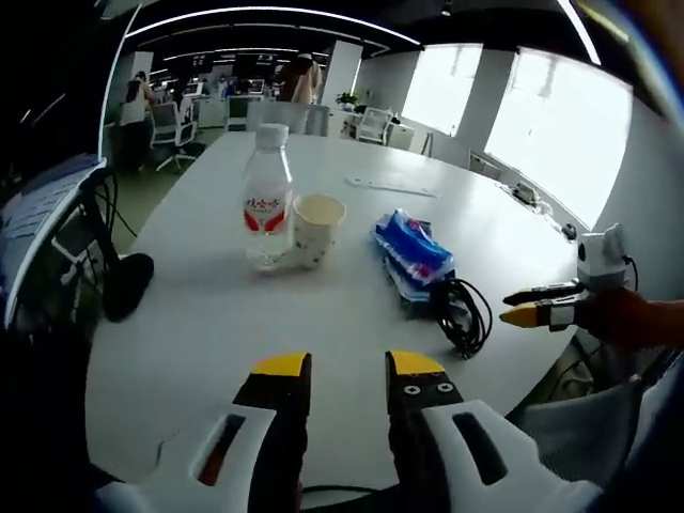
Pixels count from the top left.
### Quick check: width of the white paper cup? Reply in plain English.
Best guess: 5.1 cm.

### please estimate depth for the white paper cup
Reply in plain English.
I'd estimate 30.3 cm.

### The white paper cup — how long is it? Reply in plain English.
My estimate is 9.5 cm.

